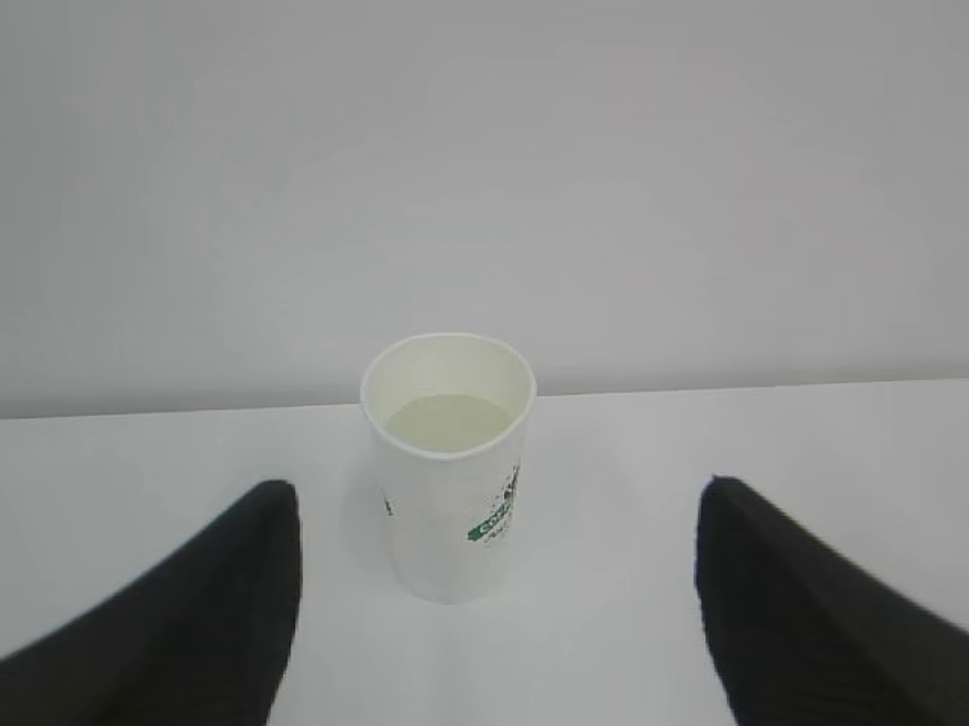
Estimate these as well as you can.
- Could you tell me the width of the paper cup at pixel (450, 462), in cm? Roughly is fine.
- Roughly 7cm.
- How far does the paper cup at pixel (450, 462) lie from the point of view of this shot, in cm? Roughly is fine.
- The depth is 30cm.
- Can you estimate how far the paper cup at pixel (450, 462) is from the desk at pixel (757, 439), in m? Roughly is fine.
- 0.27m or so.
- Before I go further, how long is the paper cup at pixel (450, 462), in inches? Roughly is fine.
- Somewhere around 5in.
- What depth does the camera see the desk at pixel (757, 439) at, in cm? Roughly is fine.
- It's roughly 49cm from the lens.
